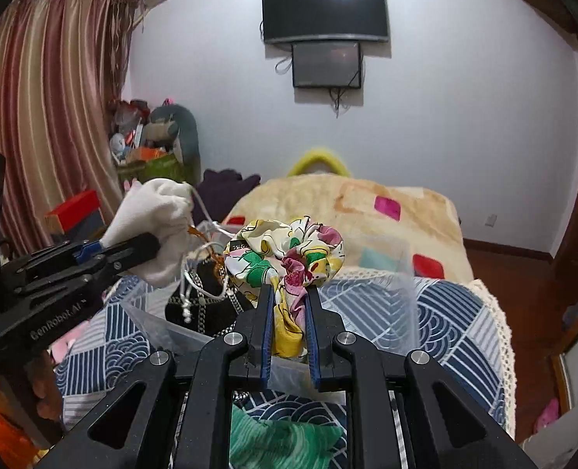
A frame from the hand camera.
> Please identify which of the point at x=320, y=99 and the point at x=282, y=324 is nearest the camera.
The point at x=282, y=324
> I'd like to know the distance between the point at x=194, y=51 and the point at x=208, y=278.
5.8 ft
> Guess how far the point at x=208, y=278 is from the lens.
0.8 ft
